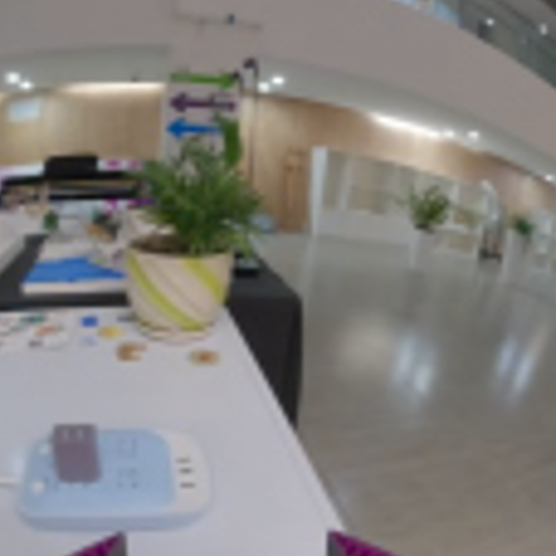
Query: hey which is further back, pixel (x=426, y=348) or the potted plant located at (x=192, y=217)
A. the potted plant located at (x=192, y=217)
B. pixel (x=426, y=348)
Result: B.
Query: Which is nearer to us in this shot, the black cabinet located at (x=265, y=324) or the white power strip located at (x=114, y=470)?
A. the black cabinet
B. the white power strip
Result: B.
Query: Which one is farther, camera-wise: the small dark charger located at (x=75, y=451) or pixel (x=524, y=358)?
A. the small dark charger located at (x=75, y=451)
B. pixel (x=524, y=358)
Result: B.
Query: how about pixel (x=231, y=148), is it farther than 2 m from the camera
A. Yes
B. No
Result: B.
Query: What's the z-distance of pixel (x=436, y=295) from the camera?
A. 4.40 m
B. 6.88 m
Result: A.
